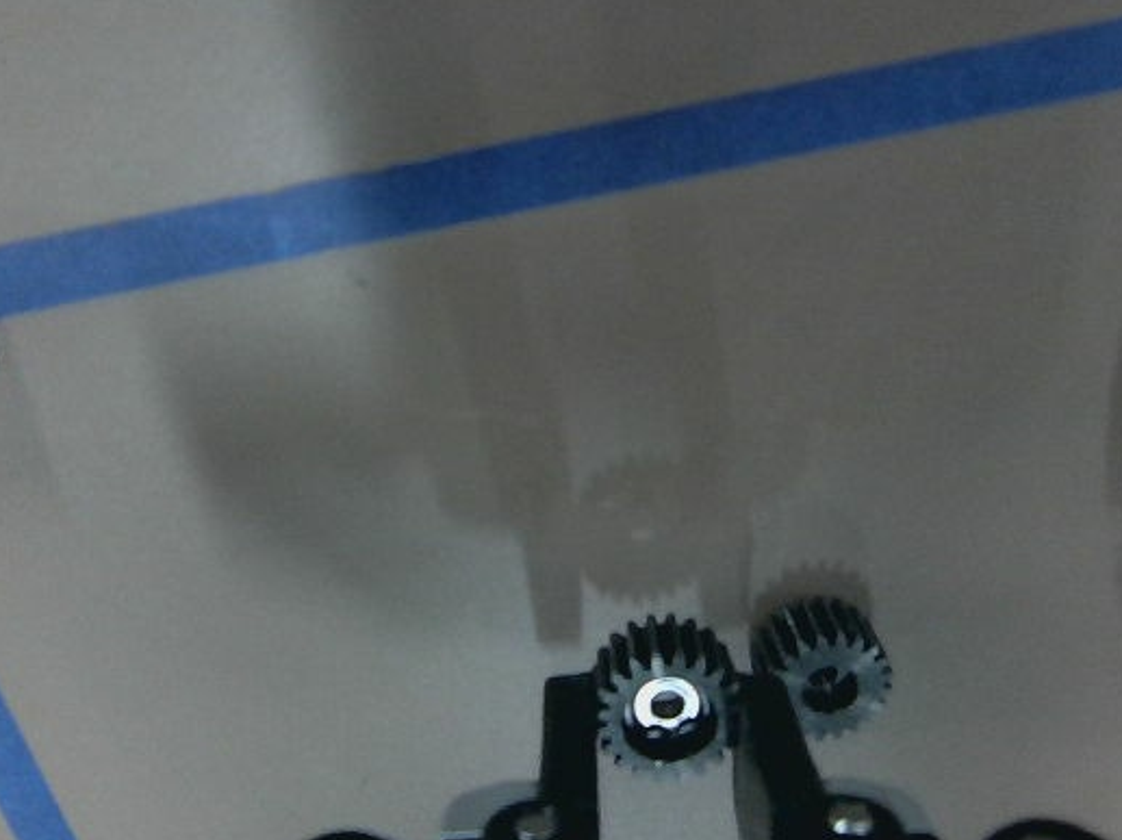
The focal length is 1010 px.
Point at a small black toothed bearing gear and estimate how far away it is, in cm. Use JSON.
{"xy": [663, 676], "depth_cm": 14.6}
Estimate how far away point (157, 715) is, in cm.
16.8
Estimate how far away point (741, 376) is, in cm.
15.5
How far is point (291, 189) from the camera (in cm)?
13.9
